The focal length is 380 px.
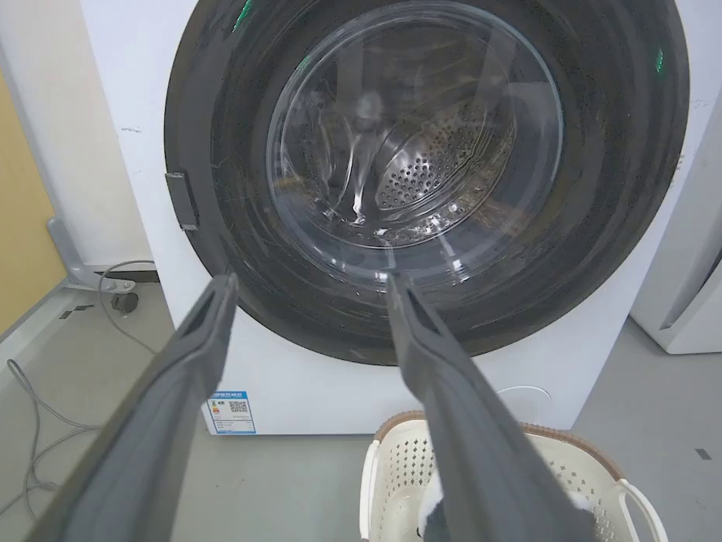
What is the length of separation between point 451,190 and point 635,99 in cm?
18.7

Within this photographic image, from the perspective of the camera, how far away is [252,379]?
54.8 cm

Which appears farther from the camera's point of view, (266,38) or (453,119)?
(453,119)

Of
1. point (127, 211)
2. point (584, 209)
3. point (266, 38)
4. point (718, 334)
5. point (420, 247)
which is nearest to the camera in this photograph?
point (266, 38)

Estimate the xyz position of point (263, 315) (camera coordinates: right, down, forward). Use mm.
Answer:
(-119, 54, 446)

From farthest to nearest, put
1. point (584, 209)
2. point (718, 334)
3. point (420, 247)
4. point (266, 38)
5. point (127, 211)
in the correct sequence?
point (127, 211)
point (718, 334)
point (420, 247)
point (584, 209)
point (266, 38)

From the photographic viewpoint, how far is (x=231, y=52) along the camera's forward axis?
30.9cm

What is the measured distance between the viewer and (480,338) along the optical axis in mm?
465

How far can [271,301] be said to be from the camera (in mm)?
441

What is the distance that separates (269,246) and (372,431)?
0.380 meters

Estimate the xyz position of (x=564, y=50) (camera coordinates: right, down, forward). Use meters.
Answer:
(0.178, -0.194, 0.339)

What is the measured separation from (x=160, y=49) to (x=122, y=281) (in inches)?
33.77

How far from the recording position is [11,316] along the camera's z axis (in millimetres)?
780

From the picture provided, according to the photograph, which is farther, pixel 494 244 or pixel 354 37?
pixel 494 244

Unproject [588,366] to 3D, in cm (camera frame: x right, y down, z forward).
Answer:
(32.4, 13.7, 57.2)

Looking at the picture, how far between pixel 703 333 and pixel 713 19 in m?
0.675

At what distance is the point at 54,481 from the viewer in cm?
56.4

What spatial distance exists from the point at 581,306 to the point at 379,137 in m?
0.336

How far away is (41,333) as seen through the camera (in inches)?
34.67

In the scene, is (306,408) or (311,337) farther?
(306,408)

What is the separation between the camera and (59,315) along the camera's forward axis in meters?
0.939

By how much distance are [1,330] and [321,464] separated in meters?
0.783

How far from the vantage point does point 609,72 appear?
0.338 m
